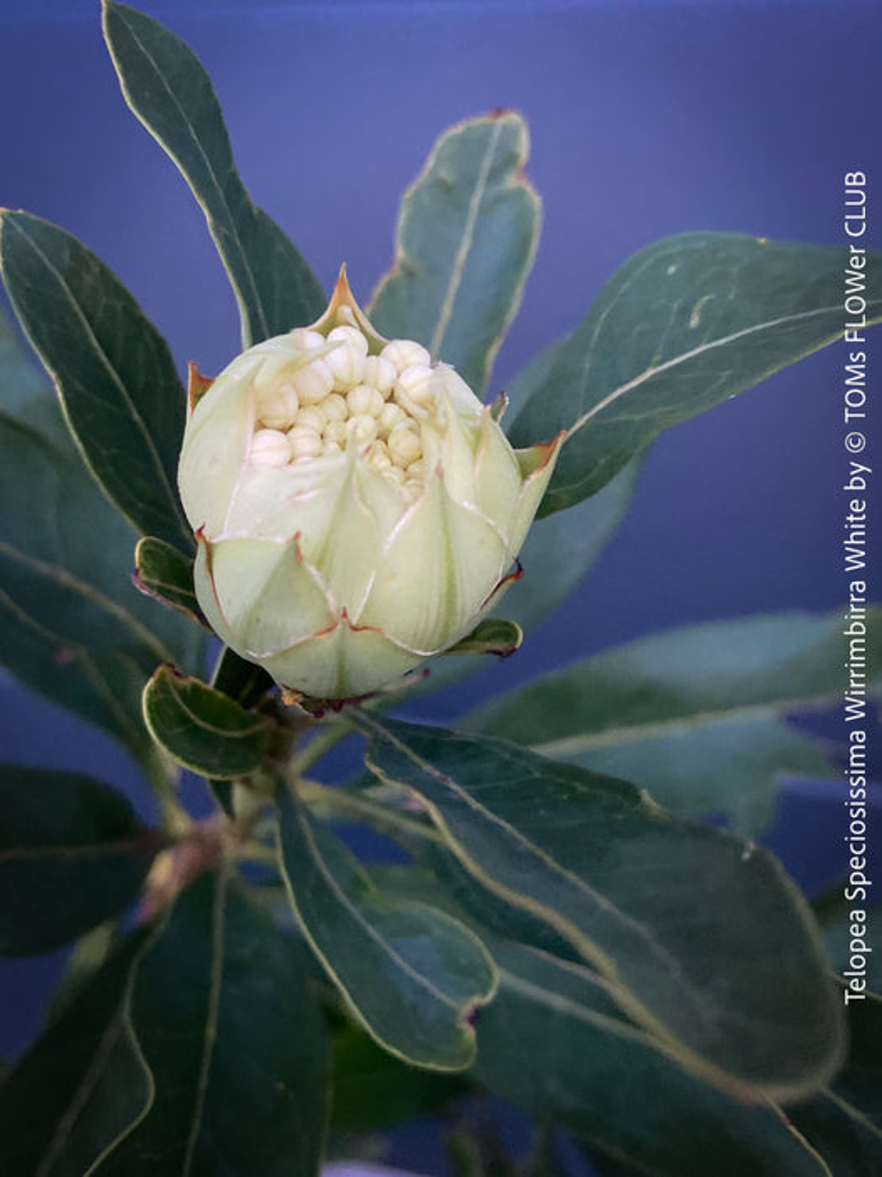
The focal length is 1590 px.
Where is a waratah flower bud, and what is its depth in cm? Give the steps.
Location: (351, 503)
Edges: (341, 274), (365, 691)
Span in the image = √((365 − 341)² + (691 − 274)²) = 418 px
Physical span ≈ 6.2 cm
Distance from the camera = focal length × physical span / span in the image = 1590 × 6.2 / 418 = 23.6 cm
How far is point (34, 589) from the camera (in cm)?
30.4
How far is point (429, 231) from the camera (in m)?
0.333
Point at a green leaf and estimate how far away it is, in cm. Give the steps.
Location: (637, 903)
Edges: (351, 712), (839, 1055)
Span in the image = √((839 − 351)² + (1055 − 712)²) = 596 px
Physical span ≈ 8.3 cm
Distance from the camera = focal length × physical span / span in the image = 1590 × 8.3 / 596 = 22.1 cm
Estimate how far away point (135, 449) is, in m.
0.281
